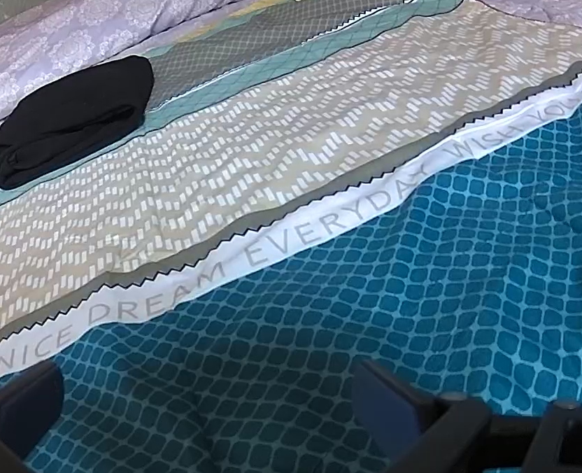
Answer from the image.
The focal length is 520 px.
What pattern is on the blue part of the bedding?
It has a net-like pattern of small rounded cells outlined in a lighter blue.

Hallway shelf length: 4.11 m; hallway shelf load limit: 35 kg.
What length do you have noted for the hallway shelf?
4.11 m

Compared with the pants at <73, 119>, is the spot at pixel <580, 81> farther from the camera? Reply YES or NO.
NO

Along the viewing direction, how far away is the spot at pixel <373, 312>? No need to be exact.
The depth at the spot at pixel <373, 312> is 0.26 meters.

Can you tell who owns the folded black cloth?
No, I can't tell who owns it from the picture.

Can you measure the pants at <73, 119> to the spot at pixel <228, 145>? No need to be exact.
The Euclidean distance from the pants at <73, 119> to the spot at pixel <228, 145> measures 0.25 meters.

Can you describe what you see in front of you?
I see a folded black cloth item lying on patterned bedding with beige, white, teal and blue sections, with parts of a dark gripper at the bottom edge.

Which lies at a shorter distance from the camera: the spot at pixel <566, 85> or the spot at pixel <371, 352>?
Between the spot at pixel <566, 85> and the spot at pixel <371, 352>, the lens is nearest to the spot at pixel <371, 352>.

